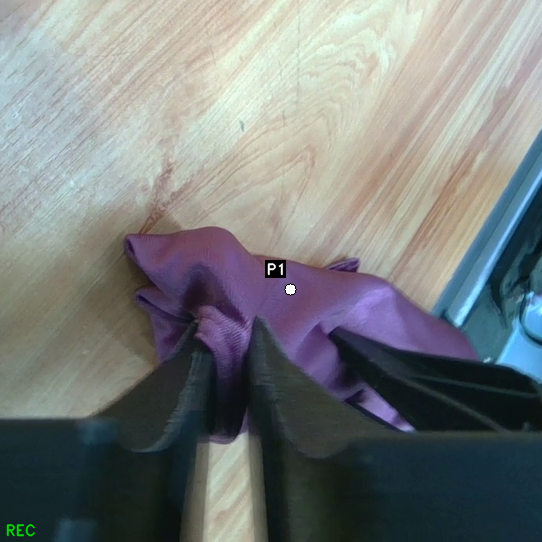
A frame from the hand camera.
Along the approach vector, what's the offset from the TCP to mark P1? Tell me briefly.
32 millimeters along the approach axis.

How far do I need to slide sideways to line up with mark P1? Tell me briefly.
Approximately 21 millimeters right.

